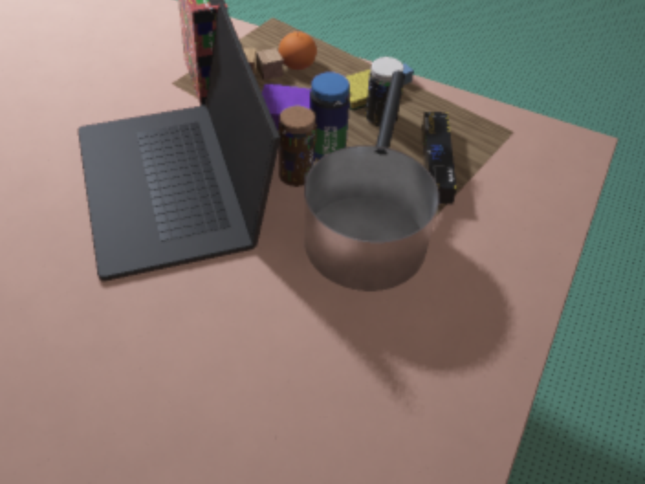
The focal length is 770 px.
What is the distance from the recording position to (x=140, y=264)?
115.5 cm

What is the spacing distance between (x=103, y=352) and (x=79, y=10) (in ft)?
2.894

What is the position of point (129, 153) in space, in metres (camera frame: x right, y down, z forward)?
(-0.336, -0.154, 1.312)

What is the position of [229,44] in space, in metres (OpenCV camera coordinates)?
(-0.149, -0.317, 1.209)

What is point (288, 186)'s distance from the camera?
50.89 inches

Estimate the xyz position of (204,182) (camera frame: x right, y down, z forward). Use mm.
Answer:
(-198, -100, 1272)

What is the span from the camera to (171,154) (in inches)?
51.71

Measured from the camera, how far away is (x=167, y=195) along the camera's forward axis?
1.251m

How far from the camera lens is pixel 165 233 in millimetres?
1196

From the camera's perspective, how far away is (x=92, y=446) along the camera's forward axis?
38.66 inches

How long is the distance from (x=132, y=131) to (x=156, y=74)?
0.606 feet

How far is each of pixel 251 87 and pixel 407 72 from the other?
1.482ft

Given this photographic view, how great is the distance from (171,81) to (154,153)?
21.9 centimetres

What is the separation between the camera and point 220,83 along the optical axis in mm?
1286

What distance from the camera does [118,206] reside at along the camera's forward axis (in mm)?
1231

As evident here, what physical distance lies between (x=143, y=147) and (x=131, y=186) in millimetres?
94

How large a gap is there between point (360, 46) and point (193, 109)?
1.623m

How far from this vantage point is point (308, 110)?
121.5cm
